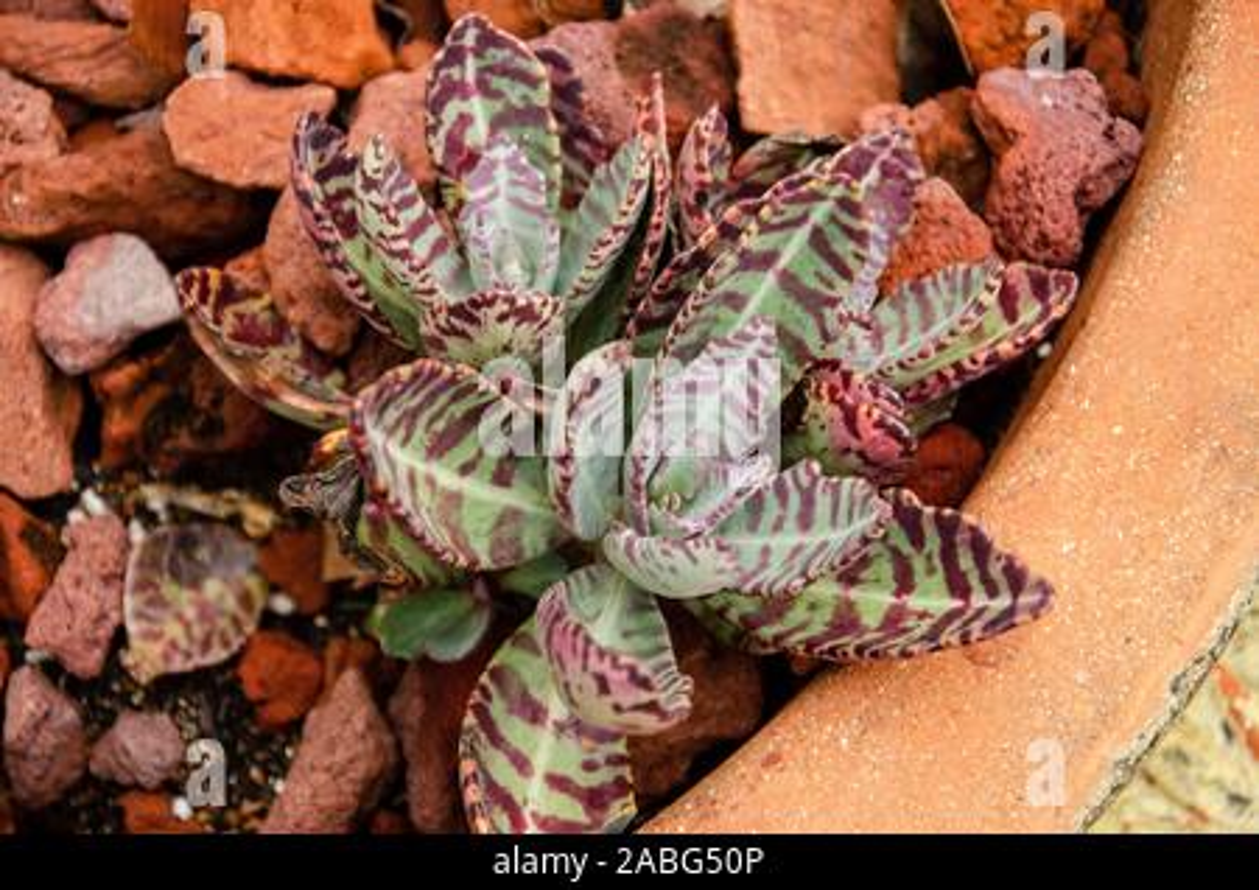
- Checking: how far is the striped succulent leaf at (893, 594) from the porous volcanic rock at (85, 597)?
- 180 mm
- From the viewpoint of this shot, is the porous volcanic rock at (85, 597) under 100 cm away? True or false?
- true
